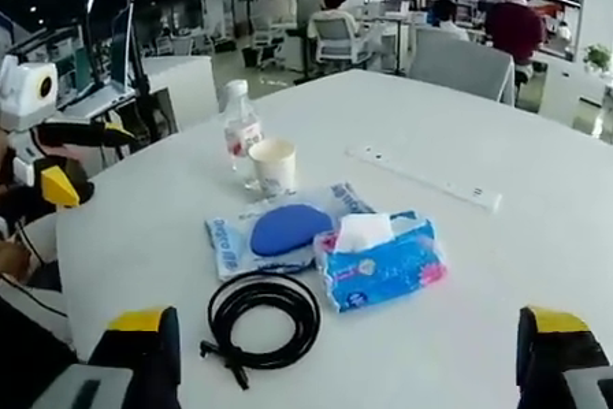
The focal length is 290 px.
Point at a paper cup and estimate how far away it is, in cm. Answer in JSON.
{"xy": [272, 163], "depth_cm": 39.7}
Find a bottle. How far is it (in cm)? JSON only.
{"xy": [242, 129], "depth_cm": 42.2}
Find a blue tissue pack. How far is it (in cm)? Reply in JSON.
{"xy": [370, 276], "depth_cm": 29.9}
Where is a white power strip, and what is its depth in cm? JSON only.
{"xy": [474, 194], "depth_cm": 45.9}
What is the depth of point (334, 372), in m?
0.236
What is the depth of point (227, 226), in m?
0.380
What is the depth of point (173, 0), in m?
4.260
